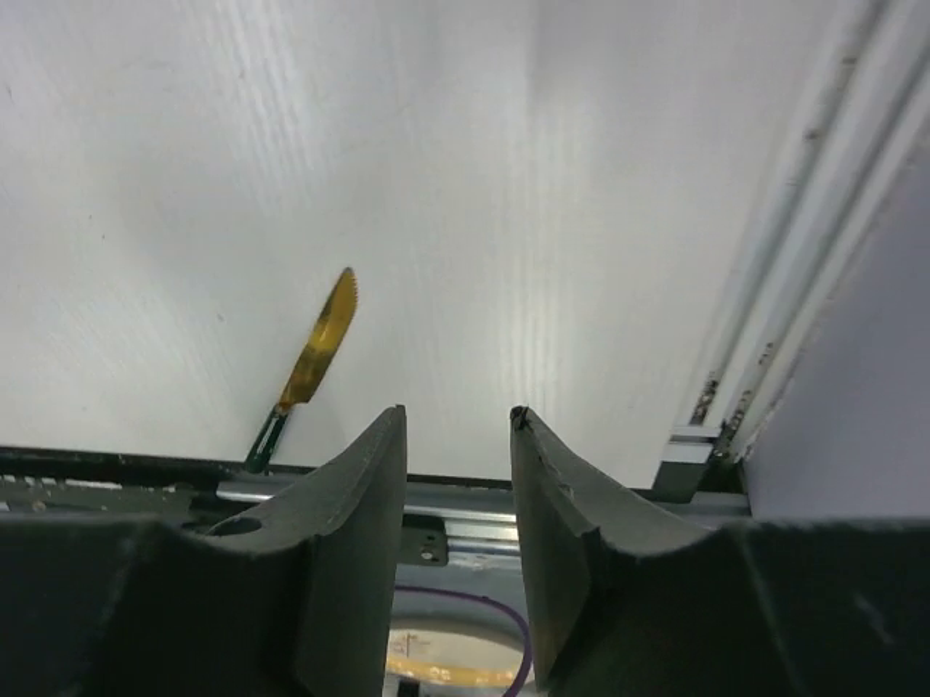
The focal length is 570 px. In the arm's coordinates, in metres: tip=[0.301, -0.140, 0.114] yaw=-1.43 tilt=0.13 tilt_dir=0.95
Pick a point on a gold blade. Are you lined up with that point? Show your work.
Gold blade: pixel (337, 312)
Where the gripper would land: (482, 205)
Error right in the image ≈ -0.067 m
Error up in the image ≈ -0.062 m
Image right, in the arm's axes = (cos(yaw), sin(yaw)) = (cos(-1.43), sin(-1.43)) = (0.140, -0.990)
Image up, in the arm's axes = (-sin(yaw), cos(yaw)) = (0.990, 0.140)
Move = error right × image right + error up × image up = -0.067 × (0.140, -0.990) + (-0.062) × (0.990, 0.140) = (-0.071, 0.058) m
Goal = tip + move = (0.301, -0.140) + (-0.071, 0.058) = (0.230, -0.082) m
Distance to move = √((-0.071)² + 0.058²) = 0.092 m
Lined up (within 0.02 m)? 0.092 ≥ 0.02, so no
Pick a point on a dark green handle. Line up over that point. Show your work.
Dark green handle: pixel (263, 449)
Where the gripper would land: (482, 205)
Error right in the image ≈ -0.133 m
Error up in the image ≈ -0.182 m
Image right, in the arm's axes = (cos(yaw), sin(yaw)) = (cos(-1.43), sin(-1.43)) = (0.140, -0.990)
Image up, in the arm's axes = (-sin(yaw), cos(yaw)) = (0.990, 0.140)
Move = error right × image right + error up × image up = -0.133 × (0.140, -0.990) + (-0.182) × (0.990, 0.140) = (-0.199, 0.106) m
Goal = tip + move = (0.301, -0.140) + (-0.199, 0.106) = (0.102, -0.034) m
Distance to move = √((-0.199)² + 0.106²) = 0.225 m
Lined up before the move (within 0.02 m)? 0.225 ≥ 0.02, so no
